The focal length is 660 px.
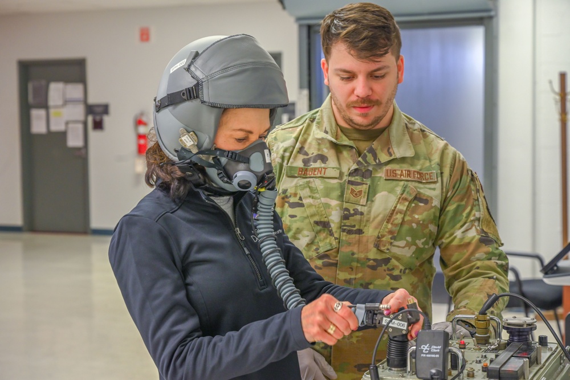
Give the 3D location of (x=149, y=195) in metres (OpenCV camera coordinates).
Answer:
(-0.27, 0.01, 1.30)

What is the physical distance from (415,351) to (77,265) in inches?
251

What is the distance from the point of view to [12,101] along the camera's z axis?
8945 millimetres

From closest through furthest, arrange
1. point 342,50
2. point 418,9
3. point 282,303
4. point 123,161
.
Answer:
point 282,303 → point 342,50 → point 418,9 → point 123,161

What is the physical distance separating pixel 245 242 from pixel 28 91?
27.6ft

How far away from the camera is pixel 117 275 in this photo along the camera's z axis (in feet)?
4.04

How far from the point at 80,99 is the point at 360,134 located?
7339mm

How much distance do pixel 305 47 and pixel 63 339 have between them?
2.66m

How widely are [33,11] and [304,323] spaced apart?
8.61m

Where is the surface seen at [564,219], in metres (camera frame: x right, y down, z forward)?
(2.06, 0.21, 4.91)

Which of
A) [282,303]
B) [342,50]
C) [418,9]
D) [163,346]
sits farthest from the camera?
[418,9]

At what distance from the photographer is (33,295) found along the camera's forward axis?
19.0ft

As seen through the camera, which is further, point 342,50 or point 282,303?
point 342,50

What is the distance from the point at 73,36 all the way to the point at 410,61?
5.35 metres

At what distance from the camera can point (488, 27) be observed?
4.80 m

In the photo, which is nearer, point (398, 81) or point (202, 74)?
point (202, 74)

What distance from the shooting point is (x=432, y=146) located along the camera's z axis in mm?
2002

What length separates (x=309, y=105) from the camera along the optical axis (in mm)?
4699

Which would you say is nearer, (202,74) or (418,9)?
(202,74)

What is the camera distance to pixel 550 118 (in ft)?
16.6

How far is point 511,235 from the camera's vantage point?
5199 mm

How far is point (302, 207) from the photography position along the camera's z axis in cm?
200

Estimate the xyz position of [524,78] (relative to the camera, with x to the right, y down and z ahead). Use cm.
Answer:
(182, -85, 503)
